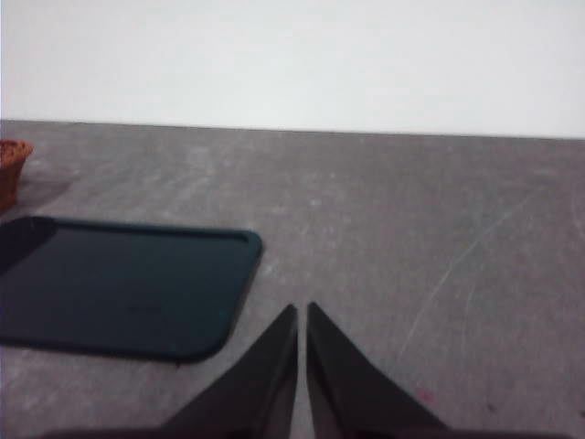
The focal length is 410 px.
Query: what depth is the dark tray at pixel (119, 286) at
Result: Around 340 mm
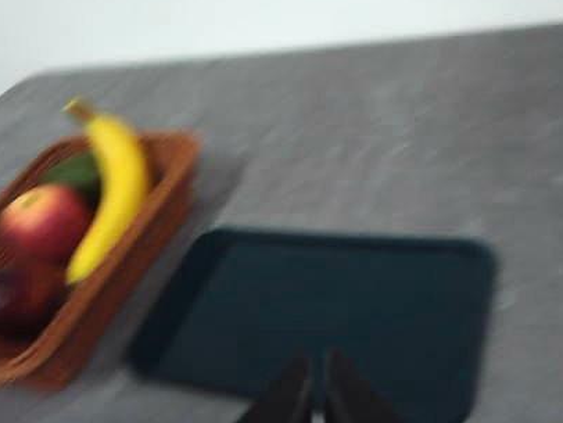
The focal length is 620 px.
Query: what depth is the plum at pixel (10, 294) at
Result: Around 512 mm
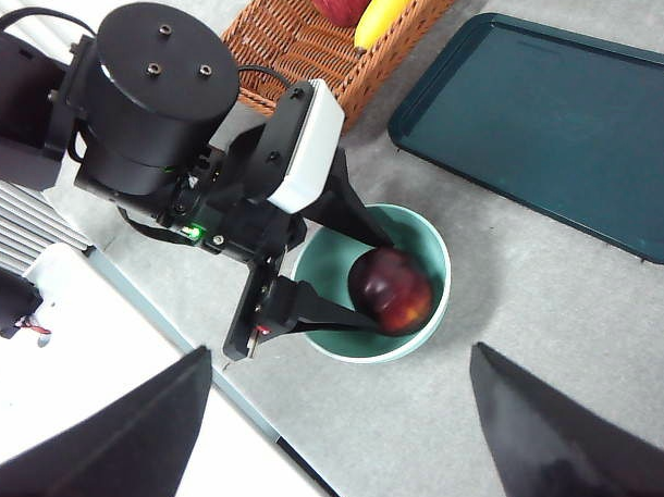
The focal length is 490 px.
Query: what depth is the plum at pixel (391, 289) at
Result: Around 326 mm
